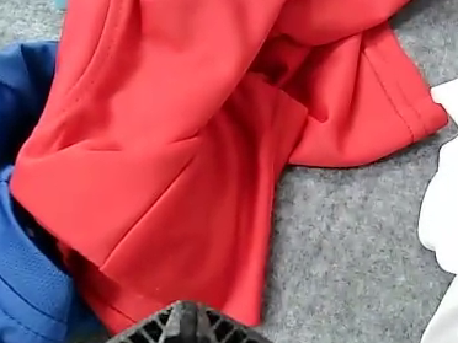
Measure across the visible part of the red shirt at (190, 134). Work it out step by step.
True size ≈ 16.8 cm
Endpoints: (32, 134), (427, 134)
Apparent size = 427 - 32 = 395 px
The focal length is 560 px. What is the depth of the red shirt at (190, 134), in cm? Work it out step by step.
Depth = focal length * true size / apparent size = 560 * 16.8 / 395 = 23.8 cm
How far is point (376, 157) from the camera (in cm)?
25.4
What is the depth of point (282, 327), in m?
0.243
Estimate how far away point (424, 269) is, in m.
0.240
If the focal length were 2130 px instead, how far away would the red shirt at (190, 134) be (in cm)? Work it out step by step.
Depth = focal length * true size / apparent size = 2130 * 16.8 / 395 = 90.6 cm
